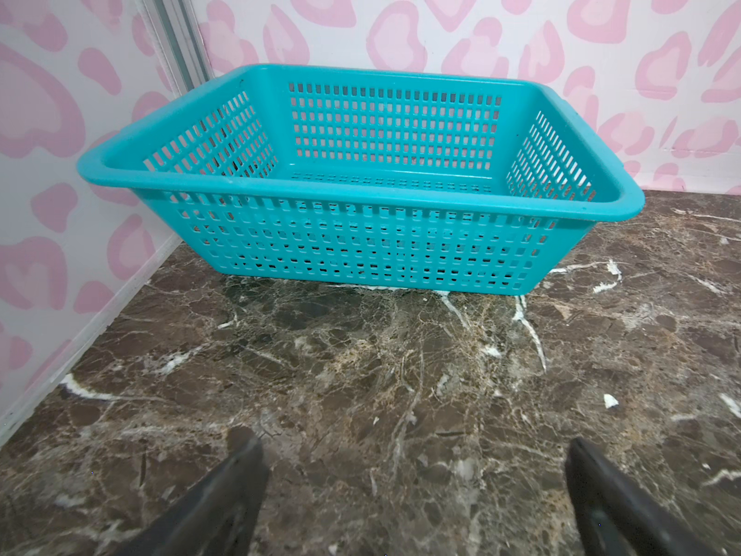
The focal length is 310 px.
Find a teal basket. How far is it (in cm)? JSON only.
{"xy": [365, 242], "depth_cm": 22.0}
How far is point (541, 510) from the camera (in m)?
0.167
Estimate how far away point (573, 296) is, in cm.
27.6
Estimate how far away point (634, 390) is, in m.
0.217
